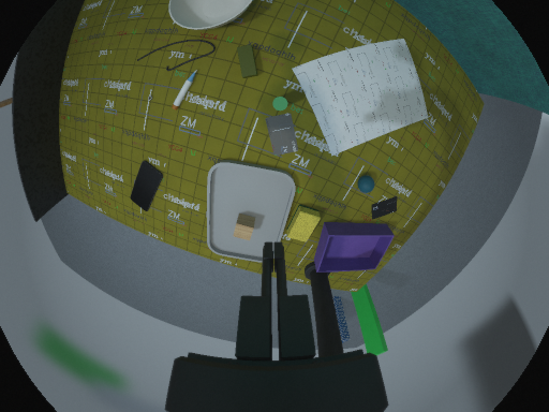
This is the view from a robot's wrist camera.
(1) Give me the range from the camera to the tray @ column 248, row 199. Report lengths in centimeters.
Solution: It's 45.4 cm away.
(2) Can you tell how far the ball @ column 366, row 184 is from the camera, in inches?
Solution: Around 15.3 in.
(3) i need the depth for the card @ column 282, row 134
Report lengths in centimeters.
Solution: Somewhere near 37.3 cm.
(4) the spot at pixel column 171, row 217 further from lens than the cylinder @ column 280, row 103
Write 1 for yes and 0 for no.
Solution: 1
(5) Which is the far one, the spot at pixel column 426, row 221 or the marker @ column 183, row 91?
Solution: The spot at pixel column 426, row 221 sits farther back.
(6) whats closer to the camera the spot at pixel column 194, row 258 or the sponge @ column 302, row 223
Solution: The sponge @ column 302, row 223 is in front.
